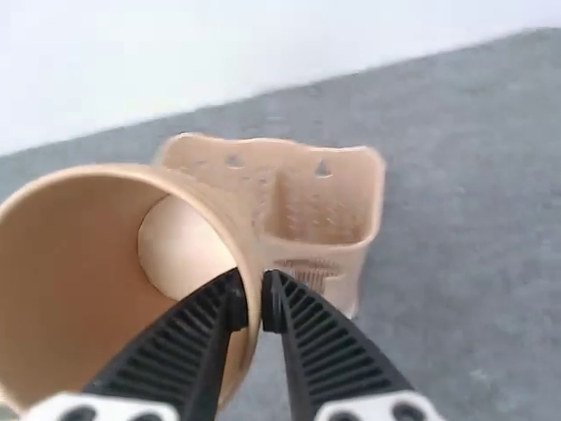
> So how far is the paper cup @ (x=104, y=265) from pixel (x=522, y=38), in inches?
23.3 inches
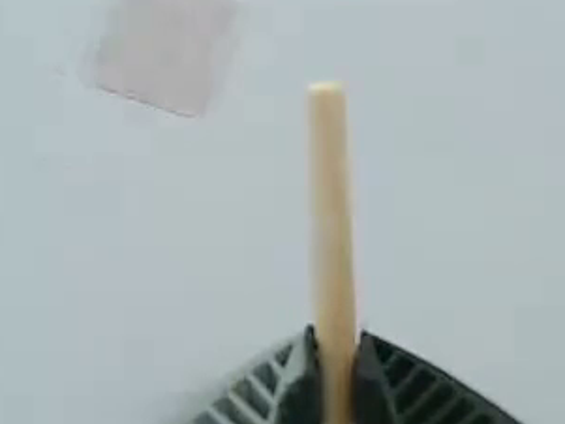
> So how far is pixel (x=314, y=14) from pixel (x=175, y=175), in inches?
4.2 inches
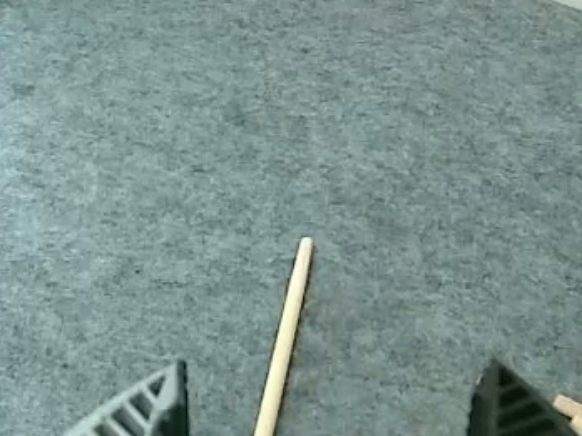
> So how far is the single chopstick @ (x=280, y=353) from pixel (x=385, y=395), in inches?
1.5 inches
